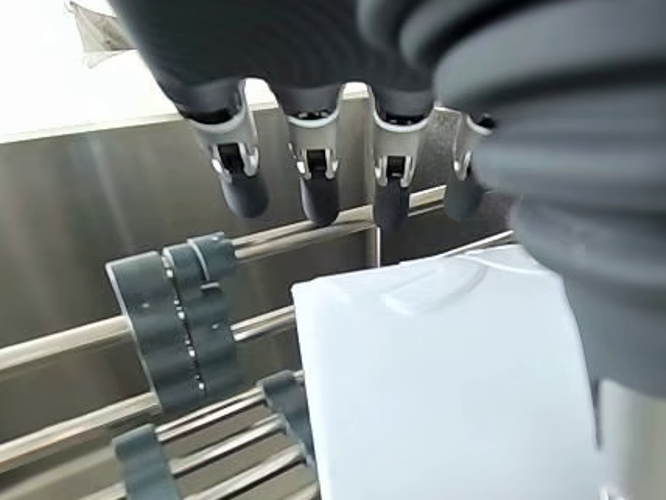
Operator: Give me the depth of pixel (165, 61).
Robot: It's 0.088 meters away.
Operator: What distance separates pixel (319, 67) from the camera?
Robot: Roughly 0.087 meters from the viewpoint.
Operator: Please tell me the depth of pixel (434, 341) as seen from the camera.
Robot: It's about 0.093 meters away.
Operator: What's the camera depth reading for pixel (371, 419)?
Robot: 0.086 meters or so.
